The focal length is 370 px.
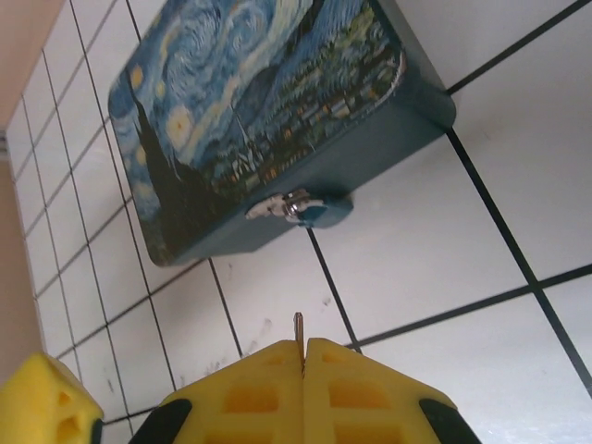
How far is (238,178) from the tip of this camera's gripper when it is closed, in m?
0.097

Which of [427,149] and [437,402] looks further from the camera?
[427,149]

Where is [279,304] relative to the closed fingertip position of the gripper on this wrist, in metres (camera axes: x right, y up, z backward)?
(-0.013, -0.020, -0.158)

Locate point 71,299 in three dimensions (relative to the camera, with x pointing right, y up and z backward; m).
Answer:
(-0.287, -0.094, -0.464)

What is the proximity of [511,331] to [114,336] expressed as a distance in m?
0.384

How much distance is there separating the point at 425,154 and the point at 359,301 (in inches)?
3.53

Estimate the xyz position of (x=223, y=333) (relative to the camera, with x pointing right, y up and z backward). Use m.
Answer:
(-0.057, -0.085, -0.287)

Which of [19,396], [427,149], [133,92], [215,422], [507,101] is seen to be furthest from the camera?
[133,92]

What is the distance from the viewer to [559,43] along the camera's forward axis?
15.4 cm

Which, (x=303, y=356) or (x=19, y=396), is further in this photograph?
(x=19, y=396)

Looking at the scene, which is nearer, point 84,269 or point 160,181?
point 160,181

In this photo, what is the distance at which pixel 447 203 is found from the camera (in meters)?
0.183

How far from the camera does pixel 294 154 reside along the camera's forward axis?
148 mm

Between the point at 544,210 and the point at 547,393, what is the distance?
0.080 metres

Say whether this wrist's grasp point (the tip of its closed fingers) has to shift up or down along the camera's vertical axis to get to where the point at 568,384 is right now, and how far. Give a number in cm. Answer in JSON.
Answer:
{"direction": "down", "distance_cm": 3.3}

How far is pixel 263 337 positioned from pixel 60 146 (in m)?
0.403

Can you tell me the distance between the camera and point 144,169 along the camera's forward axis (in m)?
0.216

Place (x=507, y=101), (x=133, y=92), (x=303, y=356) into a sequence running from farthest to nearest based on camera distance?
1. (x=133, y=92)
2. (x=507, y=101)
3. (x=303, y=356)

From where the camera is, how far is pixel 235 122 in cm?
16.8

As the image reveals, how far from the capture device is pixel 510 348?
167 mm

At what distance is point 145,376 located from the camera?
1.178 ft

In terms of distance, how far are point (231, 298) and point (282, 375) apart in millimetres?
215

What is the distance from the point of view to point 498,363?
17.0 cm

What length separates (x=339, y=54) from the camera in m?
0.133

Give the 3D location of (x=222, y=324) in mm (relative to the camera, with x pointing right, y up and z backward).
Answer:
(-58, -77, -288)

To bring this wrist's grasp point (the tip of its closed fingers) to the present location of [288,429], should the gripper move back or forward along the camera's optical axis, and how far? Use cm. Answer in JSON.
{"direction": "back", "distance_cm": 3.8}

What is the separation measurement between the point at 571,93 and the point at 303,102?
0.113 meters
